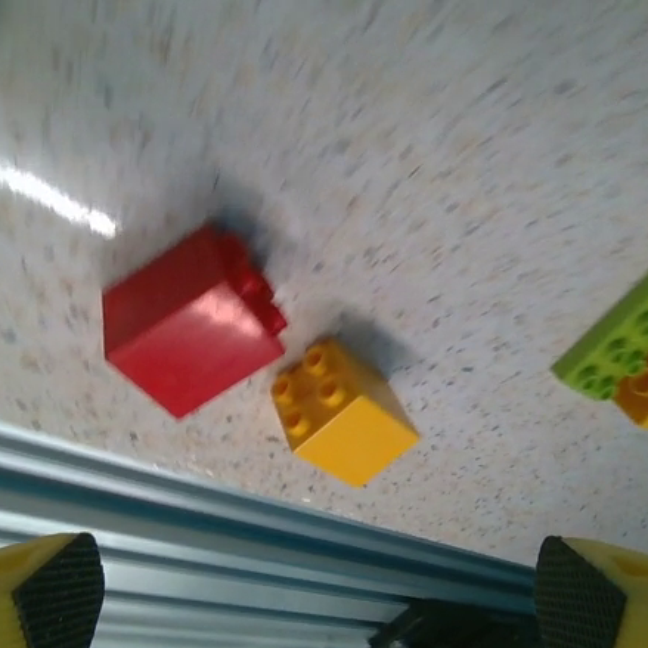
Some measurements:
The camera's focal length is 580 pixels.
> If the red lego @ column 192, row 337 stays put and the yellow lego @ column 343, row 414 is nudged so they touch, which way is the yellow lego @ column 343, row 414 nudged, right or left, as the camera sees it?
left
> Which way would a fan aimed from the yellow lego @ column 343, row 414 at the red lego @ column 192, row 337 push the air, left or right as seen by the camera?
left
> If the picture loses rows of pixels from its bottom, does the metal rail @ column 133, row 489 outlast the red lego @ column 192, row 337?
no
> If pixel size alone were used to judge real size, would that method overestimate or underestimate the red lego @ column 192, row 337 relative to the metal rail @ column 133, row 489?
overestimate
